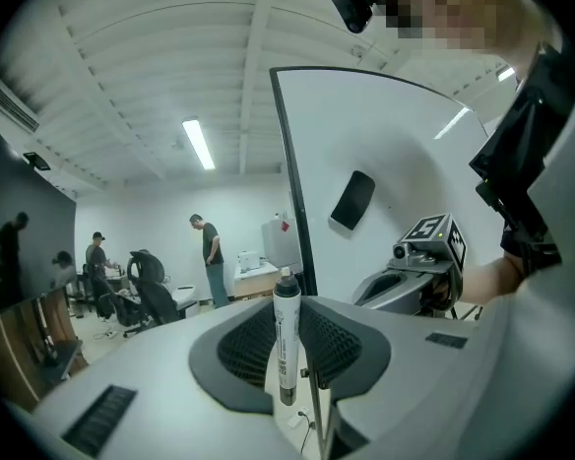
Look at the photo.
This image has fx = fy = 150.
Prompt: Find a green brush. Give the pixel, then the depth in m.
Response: Green brush not found.

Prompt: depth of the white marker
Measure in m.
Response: 0.11 meters.

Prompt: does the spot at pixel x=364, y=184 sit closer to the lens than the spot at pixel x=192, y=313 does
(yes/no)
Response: Yes.

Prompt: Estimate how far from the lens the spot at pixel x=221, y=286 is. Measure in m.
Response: 2.34 meters.

